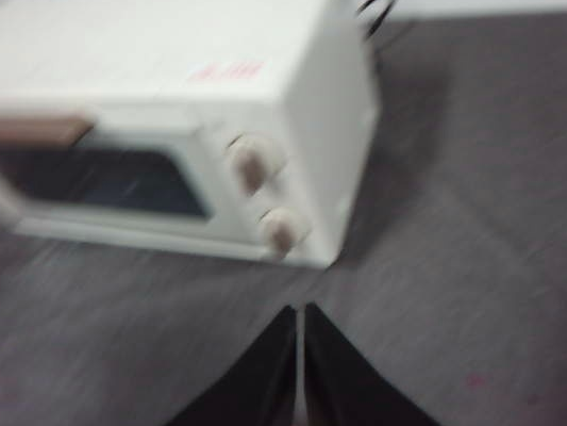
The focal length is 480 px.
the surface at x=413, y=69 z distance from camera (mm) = 590
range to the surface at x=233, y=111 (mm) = 291
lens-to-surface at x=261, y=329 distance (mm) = 408
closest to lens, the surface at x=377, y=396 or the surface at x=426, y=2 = surface at x=377, y=396
